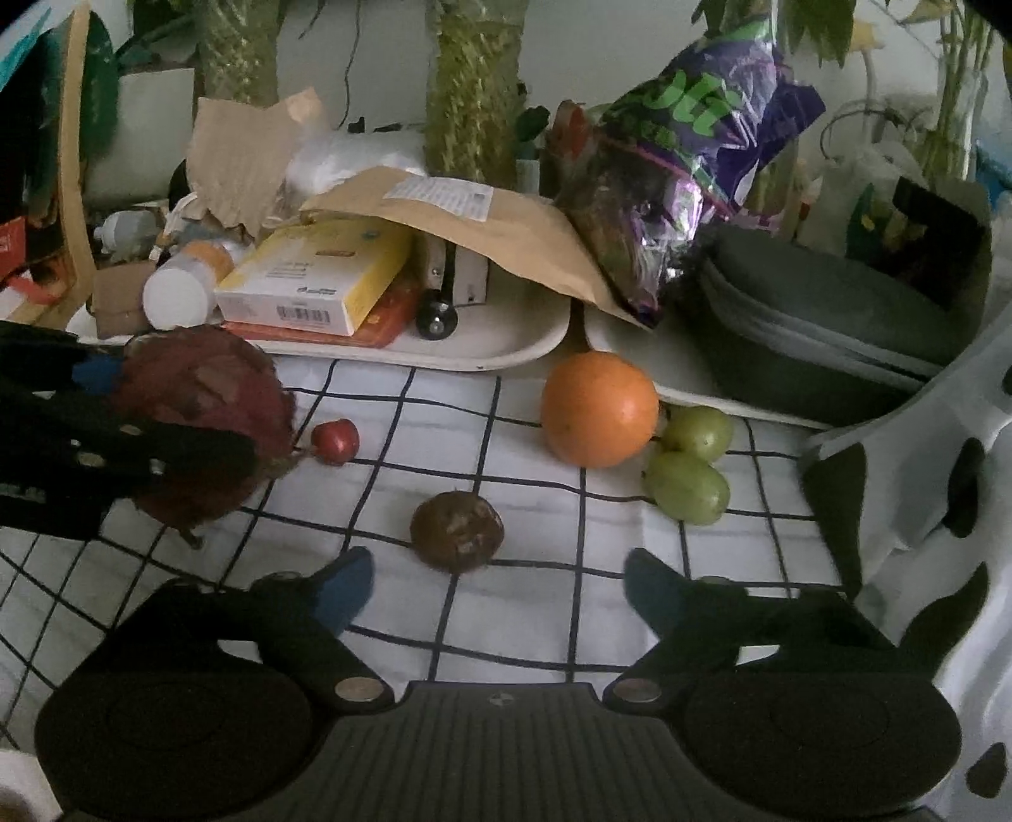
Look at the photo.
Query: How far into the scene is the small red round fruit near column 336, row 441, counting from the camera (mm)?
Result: ~205 mm
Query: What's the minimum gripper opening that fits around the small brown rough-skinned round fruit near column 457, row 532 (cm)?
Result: ~3.5 cm
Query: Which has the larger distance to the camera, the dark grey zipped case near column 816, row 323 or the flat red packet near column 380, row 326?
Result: The flat red packet
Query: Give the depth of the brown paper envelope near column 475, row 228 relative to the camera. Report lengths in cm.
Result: ~22.5 cm
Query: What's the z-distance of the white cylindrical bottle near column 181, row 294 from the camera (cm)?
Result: ~25.0 cm
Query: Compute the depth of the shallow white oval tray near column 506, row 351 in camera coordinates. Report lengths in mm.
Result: ~263 mm
